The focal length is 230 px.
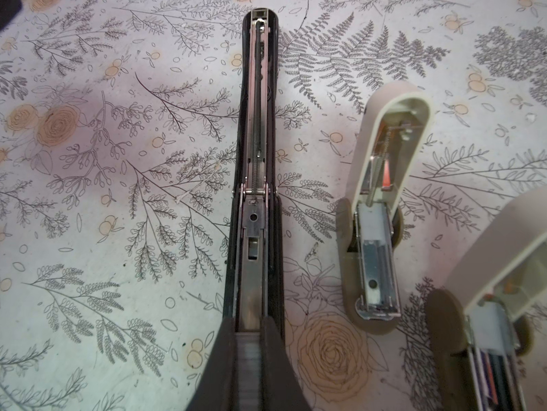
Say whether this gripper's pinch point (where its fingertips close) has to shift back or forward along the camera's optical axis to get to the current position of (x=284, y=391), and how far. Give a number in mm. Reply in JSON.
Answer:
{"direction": "back", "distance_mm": 34}

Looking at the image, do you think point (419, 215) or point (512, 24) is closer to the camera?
point (419, 215)

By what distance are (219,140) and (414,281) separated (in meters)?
0.15

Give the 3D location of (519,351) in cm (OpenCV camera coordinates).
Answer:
(10.4, 5.8, 11.2)

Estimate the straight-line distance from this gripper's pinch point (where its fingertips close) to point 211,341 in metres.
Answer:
0.05

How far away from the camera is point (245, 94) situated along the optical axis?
15.4cm

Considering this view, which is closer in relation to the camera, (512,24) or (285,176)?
(285,176)

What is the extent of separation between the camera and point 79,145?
17.0cm

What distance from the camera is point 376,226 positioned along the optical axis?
0.419ft

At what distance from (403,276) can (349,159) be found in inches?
2.95

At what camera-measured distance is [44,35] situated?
0.21 metres

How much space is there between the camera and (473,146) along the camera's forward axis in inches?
6.54

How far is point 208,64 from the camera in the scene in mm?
194

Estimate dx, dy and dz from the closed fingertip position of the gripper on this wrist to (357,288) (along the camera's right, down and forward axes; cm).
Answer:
(5.6, -0.6, 3.6)

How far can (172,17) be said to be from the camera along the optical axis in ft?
0.70

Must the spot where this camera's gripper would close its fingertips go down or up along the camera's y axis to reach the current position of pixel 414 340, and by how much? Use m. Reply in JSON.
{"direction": "down", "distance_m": 0.018}

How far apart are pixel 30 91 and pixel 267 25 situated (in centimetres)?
22.5

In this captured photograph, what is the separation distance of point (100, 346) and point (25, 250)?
3.46 inches

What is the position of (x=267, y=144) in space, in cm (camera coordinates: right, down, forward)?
(-0.5, -3.5, 14.2)

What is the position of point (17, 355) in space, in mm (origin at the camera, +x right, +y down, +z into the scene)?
(-155, 85, 125)

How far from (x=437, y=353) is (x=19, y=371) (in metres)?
0.23

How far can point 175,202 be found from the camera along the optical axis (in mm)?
155

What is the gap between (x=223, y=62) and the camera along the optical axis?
0.637 ft

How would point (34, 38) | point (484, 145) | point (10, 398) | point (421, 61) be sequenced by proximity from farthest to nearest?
1. point (34, 38)
2. point (421, 61)
3. point (484, 145)
4. point (10, 398)

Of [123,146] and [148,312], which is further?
[123,146]

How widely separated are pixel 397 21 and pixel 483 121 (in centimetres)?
10.5

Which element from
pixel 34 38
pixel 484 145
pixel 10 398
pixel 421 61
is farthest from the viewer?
pixel 34 38
